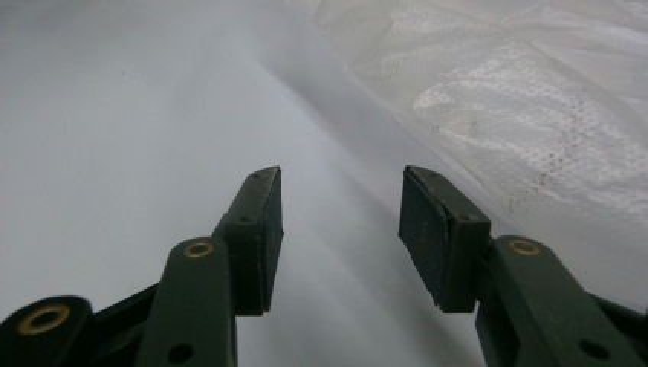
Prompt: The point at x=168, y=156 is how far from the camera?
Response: 6.5 in

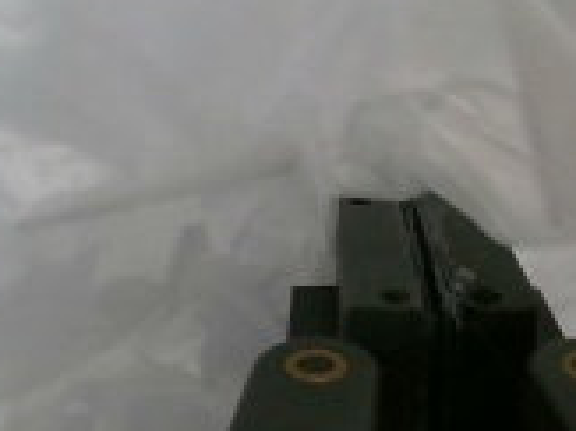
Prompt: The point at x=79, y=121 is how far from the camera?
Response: 4.0 in

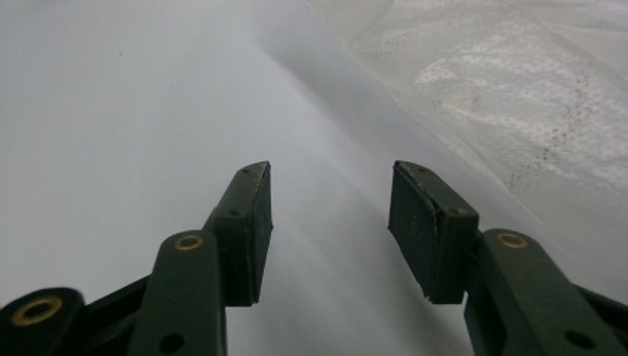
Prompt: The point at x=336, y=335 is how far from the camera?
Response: 4.2 in

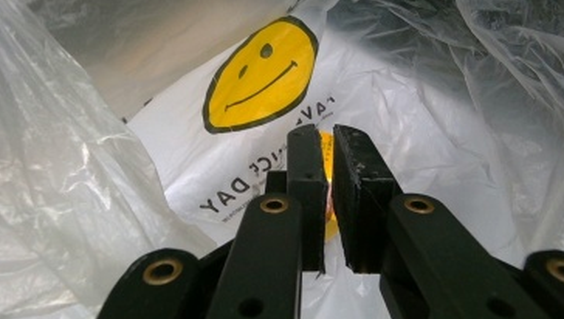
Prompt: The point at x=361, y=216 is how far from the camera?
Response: 3.2 in

